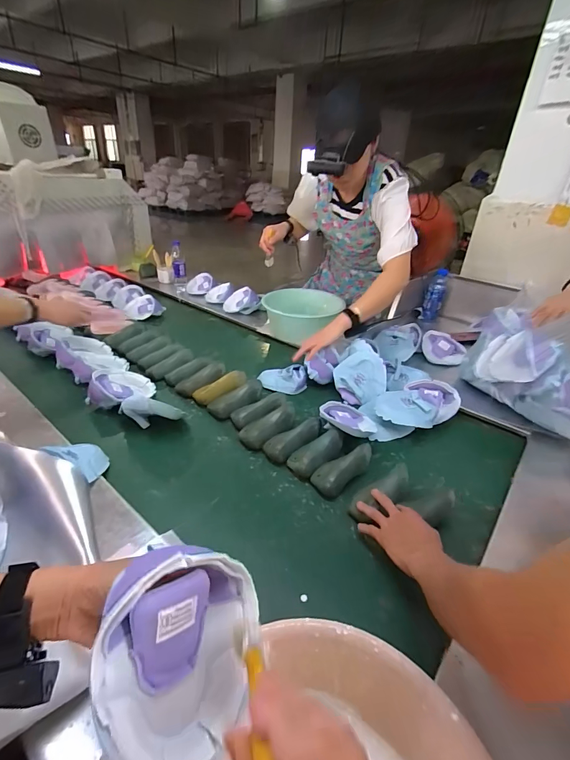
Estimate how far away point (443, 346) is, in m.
1.232
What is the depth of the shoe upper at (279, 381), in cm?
108.1
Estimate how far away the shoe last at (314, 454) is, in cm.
82.1
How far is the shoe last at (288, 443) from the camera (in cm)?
84.7
